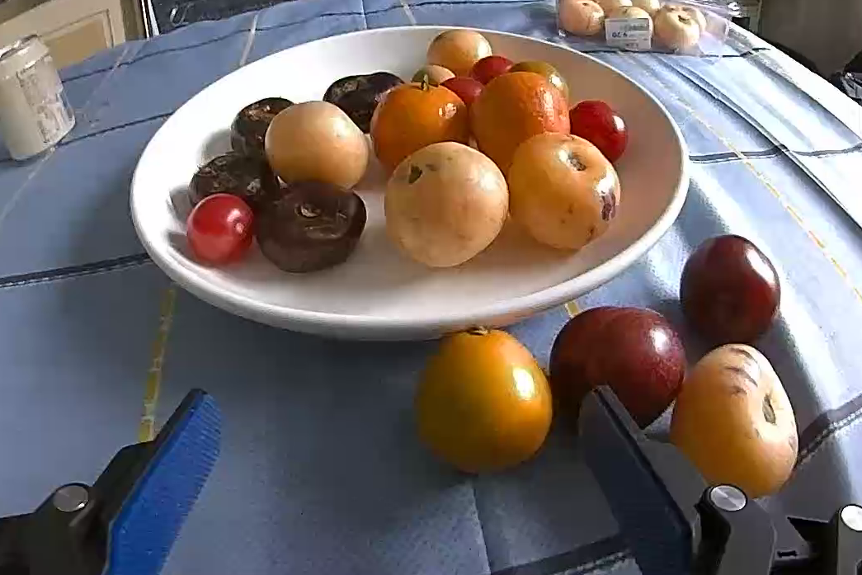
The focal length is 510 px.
Which direction, left or right, should a viewer glance to move from the pale streaked fruit at column 734, row 421 over to the yellow-orange fruit at column 482, row 401 in this picture?
=> left
If the yellow-orange fruit at column 482, row 401 tows the pale streaked fruit at column 734, row 421 behind it, which way is the pair heading in the image, right or left?
=> left
